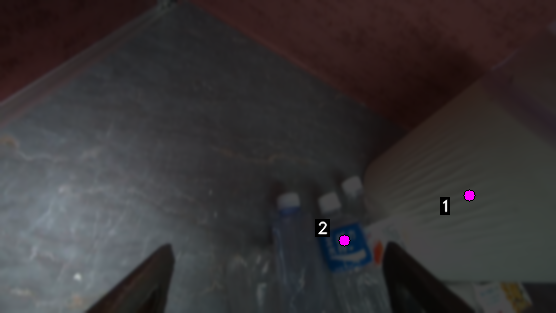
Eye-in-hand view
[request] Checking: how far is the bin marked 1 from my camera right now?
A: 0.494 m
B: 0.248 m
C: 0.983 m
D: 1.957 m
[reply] B
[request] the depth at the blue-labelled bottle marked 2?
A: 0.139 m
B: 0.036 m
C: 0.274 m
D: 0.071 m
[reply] C
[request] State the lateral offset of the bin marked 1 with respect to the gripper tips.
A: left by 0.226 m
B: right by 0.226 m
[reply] B
